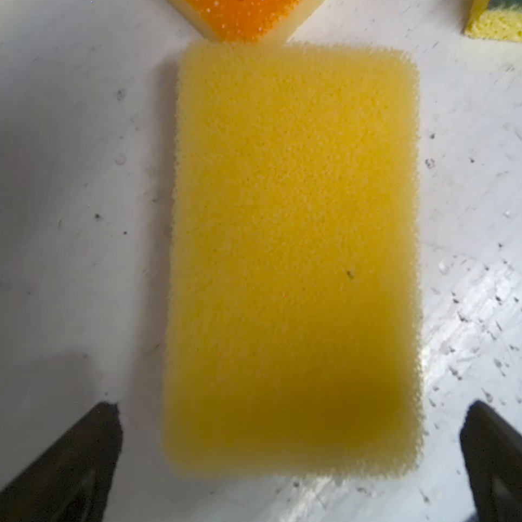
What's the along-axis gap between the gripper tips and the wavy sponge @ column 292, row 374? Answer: 0.9 cm
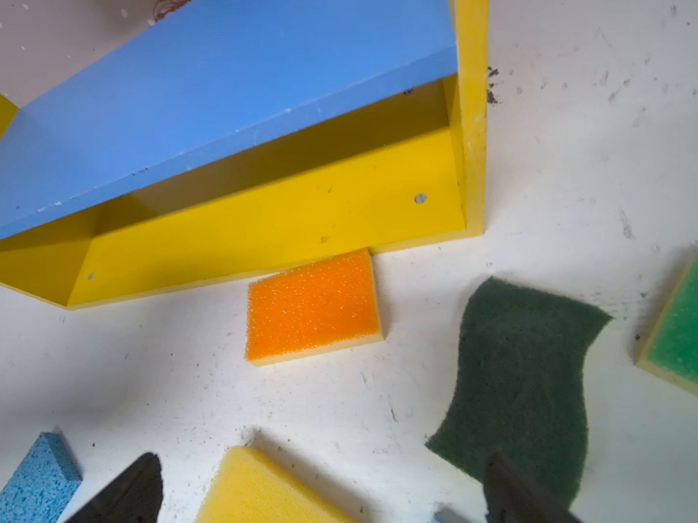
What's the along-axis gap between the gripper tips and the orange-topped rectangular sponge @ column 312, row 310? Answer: 16.3 cm
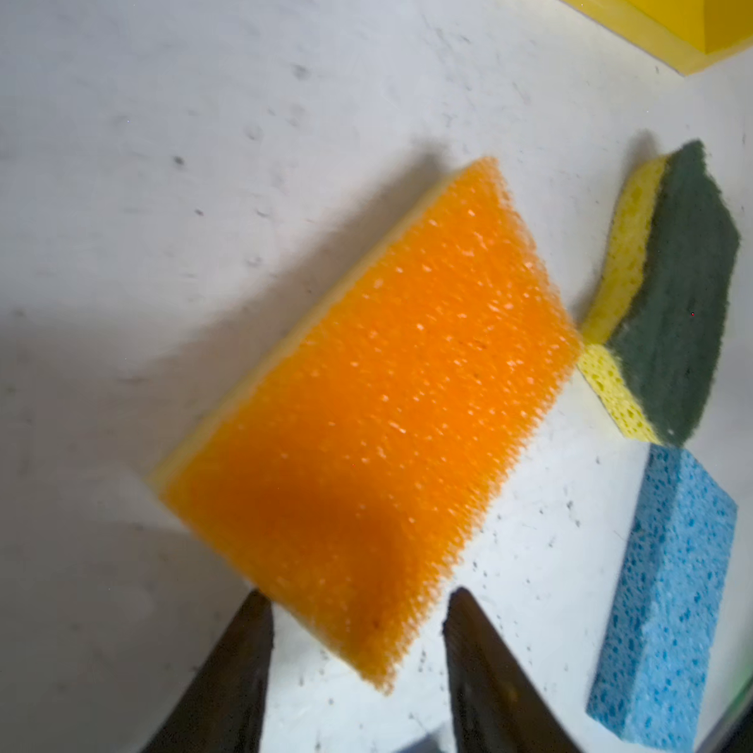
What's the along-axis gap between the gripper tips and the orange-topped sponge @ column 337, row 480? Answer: 1.2 cm
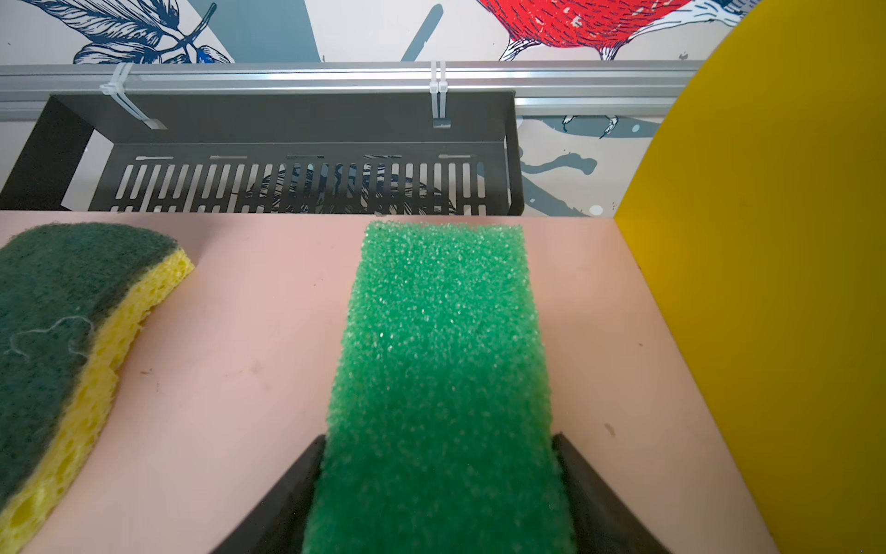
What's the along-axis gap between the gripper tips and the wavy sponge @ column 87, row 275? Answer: 3.9 cm
